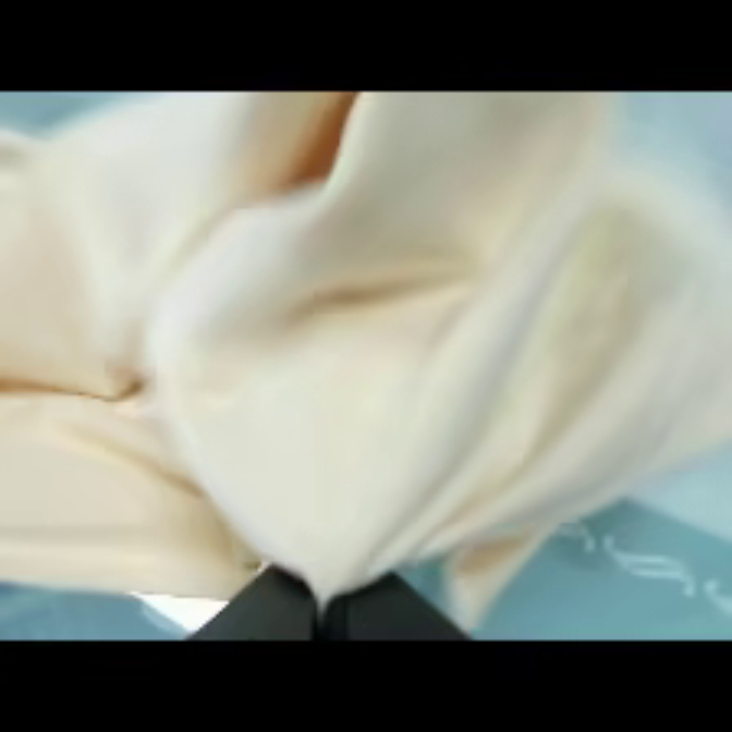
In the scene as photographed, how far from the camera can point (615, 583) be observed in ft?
0.851

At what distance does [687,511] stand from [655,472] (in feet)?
0.051

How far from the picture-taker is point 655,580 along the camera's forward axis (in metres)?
0.252

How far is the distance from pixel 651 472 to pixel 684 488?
11mm

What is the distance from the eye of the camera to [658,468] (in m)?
0.246

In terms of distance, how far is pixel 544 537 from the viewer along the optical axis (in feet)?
0.884

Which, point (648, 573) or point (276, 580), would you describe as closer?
point (276, 580)

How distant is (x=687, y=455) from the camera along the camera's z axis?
0.241 metres

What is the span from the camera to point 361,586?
0.509 ft

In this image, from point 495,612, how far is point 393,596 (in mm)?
149

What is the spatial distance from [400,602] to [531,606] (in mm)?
147

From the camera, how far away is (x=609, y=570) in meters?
0.260

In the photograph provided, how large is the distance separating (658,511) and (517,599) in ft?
0.200

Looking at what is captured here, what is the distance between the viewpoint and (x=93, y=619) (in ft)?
1.349

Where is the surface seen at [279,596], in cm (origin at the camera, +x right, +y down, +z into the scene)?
(-0.8, 3.8, 14.9)

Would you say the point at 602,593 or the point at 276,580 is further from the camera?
the point at 602,593

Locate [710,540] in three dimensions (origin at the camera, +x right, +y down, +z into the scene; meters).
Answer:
(0.126, 0.043, 0.241)

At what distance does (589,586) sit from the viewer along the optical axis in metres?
0.264

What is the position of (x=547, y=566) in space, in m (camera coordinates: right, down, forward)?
(0.083, 0.058, 0.271)
